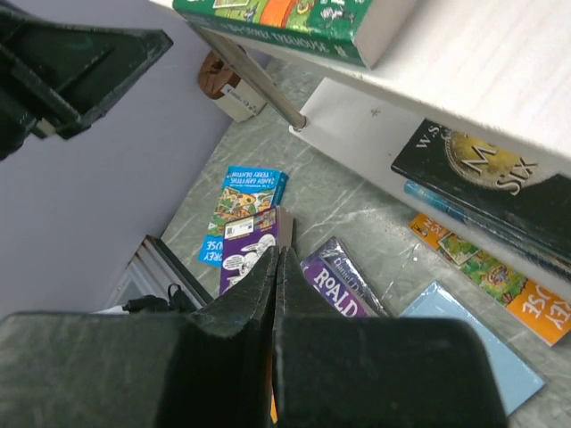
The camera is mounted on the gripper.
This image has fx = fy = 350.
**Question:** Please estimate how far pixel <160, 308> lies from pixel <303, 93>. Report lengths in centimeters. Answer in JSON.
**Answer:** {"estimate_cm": 48.1}

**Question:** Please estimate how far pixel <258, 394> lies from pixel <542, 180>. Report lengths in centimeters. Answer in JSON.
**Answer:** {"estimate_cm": 32.7}

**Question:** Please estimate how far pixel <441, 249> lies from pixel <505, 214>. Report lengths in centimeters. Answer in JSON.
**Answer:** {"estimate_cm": 13.5}

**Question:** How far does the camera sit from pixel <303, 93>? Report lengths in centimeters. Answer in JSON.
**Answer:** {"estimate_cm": 70.3}

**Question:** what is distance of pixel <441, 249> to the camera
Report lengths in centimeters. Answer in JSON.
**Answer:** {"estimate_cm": 43.5}

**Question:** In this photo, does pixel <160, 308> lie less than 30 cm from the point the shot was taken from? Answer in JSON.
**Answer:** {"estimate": false}

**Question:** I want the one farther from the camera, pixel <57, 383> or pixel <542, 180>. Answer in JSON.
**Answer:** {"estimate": "pixel <542, 180>"}

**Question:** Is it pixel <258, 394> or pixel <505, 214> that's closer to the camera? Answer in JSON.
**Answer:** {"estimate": "pixel <258, 394>"}

